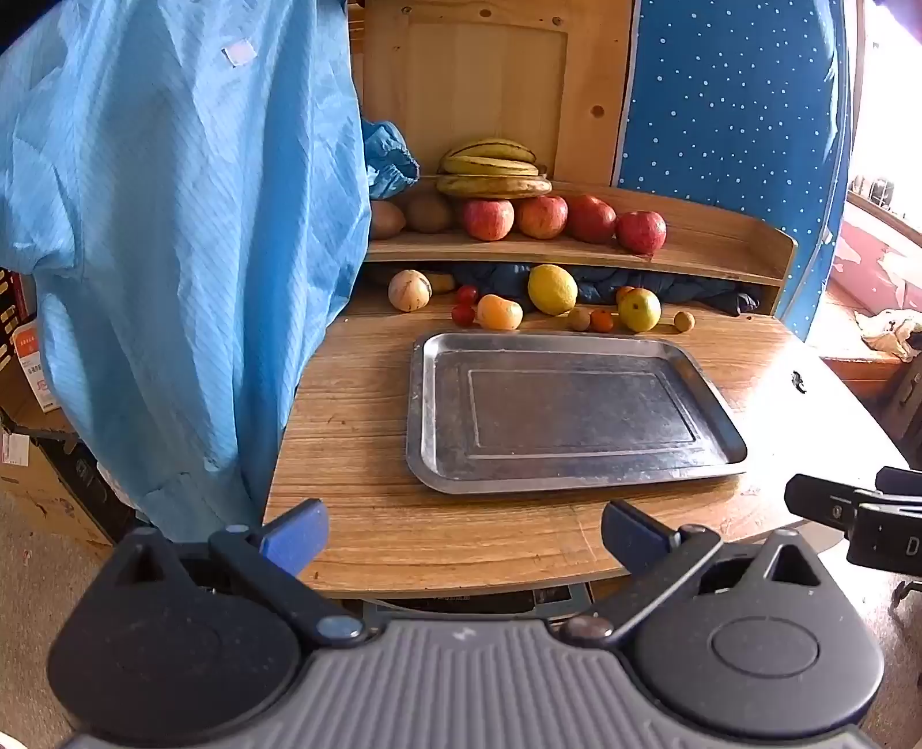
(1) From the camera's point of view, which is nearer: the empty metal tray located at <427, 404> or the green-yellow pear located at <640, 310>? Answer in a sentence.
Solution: In the comparison between the empty metal tray located at <427, 404> and the green-yellow pear located at <640, 310>, the closer to the camera is the empty metal tray.
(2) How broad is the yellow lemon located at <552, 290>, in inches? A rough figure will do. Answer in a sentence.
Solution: The physical width of the yellow lemon located at <552, 290> comes out to 2 inches.
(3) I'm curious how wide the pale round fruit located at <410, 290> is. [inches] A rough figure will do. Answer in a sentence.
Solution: The breadth of the pale round fruit located at <410, 290> is about 2 inches.
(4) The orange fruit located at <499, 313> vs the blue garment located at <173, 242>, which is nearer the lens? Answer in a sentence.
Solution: Out of the orange fruit located at <499, 313> and the blue garment located at <173, 242>, closest to the camera is the blue garment.
